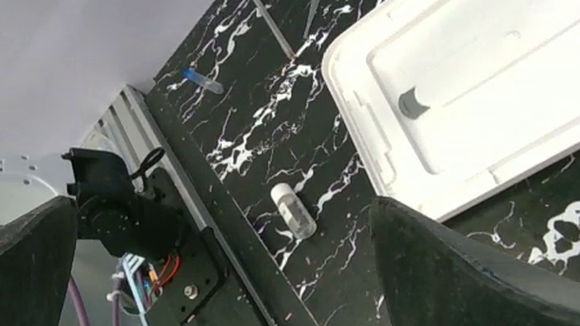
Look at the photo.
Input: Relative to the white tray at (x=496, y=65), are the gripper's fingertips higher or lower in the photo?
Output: lower
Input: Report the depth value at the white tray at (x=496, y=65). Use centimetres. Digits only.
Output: 39.5
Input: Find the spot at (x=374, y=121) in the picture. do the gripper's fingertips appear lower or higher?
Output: lower
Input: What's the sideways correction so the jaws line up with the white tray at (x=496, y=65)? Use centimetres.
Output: right 21.2
